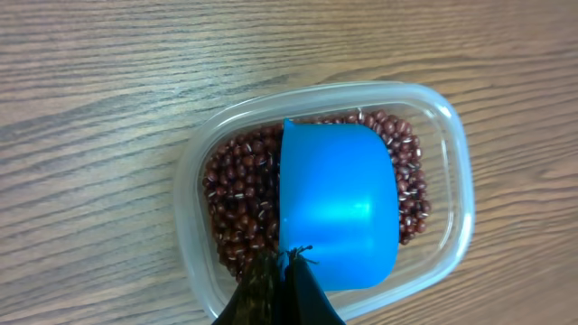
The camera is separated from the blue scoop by 109 mm.
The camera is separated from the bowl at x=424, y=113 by 164 mm.
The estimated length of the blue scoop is 71 mm.
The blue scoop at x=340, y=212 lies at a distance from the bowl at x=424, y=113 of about 93 mm.
